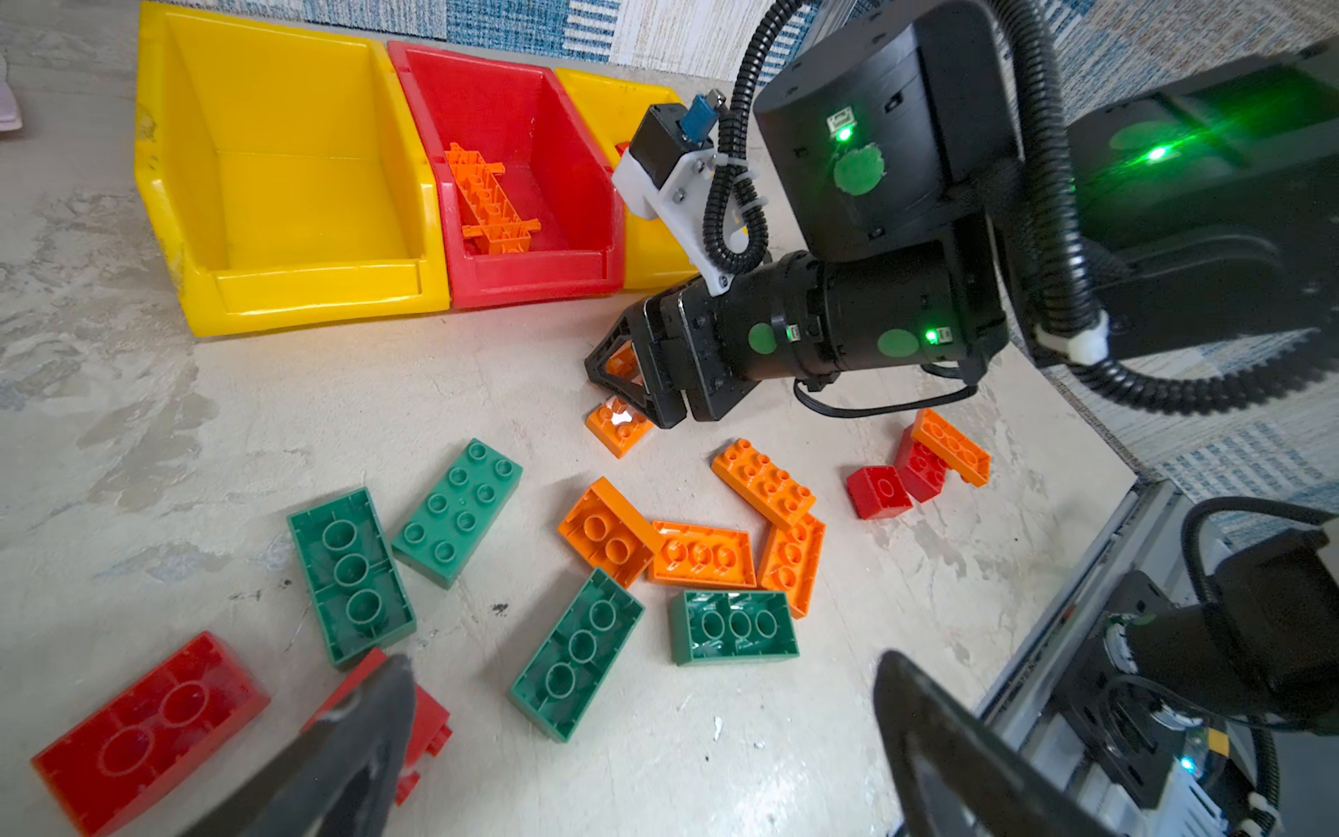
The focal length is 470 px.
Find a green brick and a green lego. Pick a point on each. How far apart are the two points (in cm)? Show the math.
Green brick: pixel (560, 681), depth ≈ 21.1 cm
Green lego: pixel (439, 538), depth ≈ 22.2 cm
Offset in the image plane ≈ 8.2 cm
Depth offset = 22.2 − 21.1 = 1.1 cm
Distance = √(offset in the image plane² + depth offset²) = √(8.2² + 1.1²) = 8.3 cm
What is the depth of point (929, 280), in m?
0.176
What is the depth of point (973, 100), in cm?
14.1
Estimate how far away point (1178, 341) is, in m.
0.142
